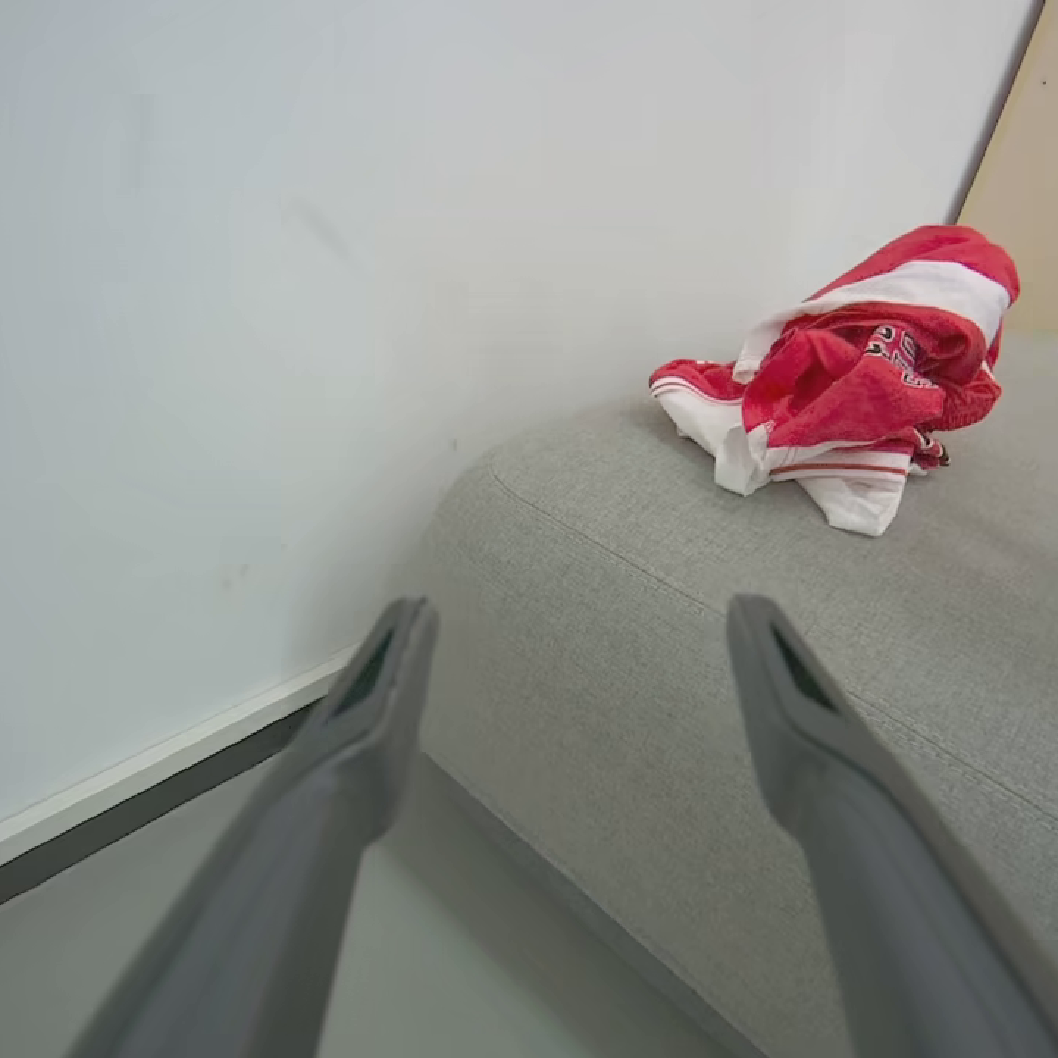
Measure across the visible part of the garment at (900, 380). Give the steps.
True span ≈ 18.2 cm
Edges: (716, 480), (1000, 326)
Span in the image = √((1000 - 716)² + (480 - 326)²) = 323 px
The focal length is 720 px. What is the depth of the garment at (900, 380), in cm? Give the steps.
Depth = focal length · true span / span in the image = 720 · 18.2 / 323 = 40.6 cm
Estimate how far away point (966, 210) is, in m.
1.420
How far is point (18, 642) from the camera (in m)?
0.425
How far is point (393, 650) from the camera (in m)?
0.095
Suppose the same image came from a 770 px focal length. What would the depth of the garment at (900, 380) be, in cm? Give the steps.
Depth = focal length · true span / span in the image = 770 · 18.2 / 323 = 43.4 cm
